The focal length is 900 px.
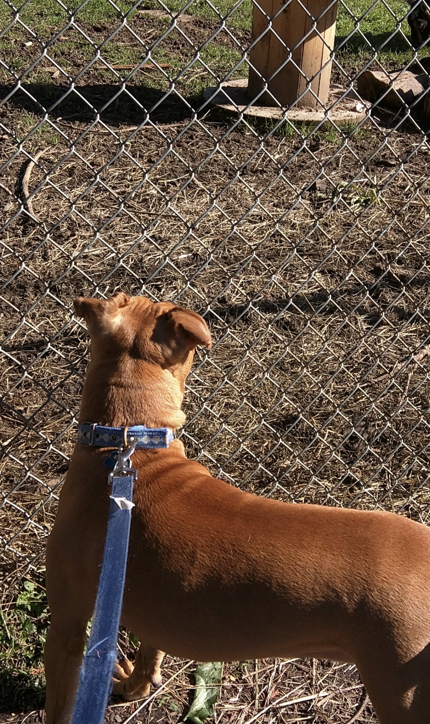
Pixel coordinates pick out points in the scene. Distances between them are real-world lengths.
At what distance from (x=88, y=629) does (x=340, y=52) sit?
7042 mm

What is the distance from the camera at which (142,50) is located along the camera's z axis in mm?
8239

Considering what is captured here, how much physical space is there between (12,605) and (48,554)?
0.68 m

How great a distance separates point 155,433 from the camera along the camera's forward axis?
6.87 feet

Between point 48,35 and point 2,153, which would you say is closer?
point 2,153

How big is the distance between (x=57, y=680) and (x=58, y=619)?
0.18 meters

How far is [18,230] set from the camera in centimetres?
497

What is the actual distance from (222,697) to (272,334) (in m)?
1.90

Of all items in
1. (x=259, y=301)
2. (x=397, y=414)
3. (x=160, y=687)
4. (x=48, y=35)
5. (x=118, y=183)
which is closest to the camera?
(x=160, y=687)

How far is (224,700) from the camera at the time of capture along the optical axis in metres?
2.69

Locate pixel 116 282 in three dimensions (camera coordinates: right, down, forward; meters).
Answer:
(-0.49, -0.40, 4.50)

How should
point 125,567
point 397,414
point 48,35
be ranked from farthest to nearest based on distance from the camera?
point 48,35 > point 397,414 > point 125,567

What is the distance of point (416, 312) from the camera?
4.04 meters

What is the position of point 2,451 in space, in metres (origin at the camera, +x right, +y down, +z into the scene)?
(-0.80, 0.34, 3.41)

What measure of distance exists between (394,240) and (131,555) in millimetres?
3523

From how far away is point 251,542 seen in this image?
2032 millimetres

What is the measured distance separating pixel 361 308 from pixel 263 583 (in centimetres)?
269

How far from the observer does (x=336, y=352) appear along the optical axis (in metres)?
4.13

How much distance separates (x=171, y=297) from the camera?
173 inches

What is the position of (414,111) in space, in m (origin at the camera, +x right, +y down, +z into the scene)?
(1.60, -2.01, 7.13)

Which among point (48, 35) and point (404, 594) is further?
point (48, 35)

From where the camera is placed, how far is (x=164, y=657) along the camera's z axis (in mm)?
2791
